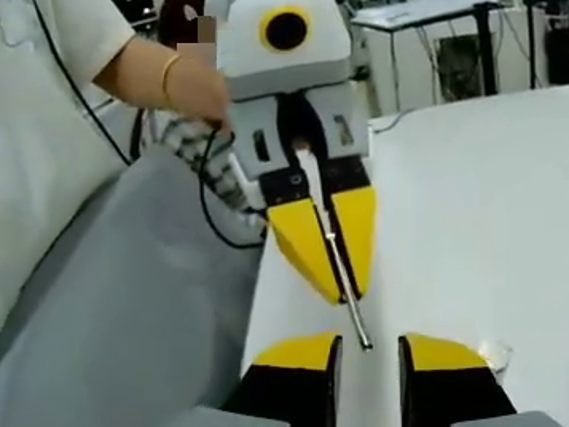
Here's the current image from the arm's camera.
From the camera, the surface at column 396, row 13 is more distant than the surface at column 200, row 225 by 29 cm.
From the camera's viewpoint, the farther of the surface at column 525, row 21 and the cotter pin @ column 340, row 265 is the surface at column 525, row 21.
Ranking the surface at column 246, row 85 and the surface at column 243, row 298 by depth, the farther comes out as the surface at column 243, row 298.
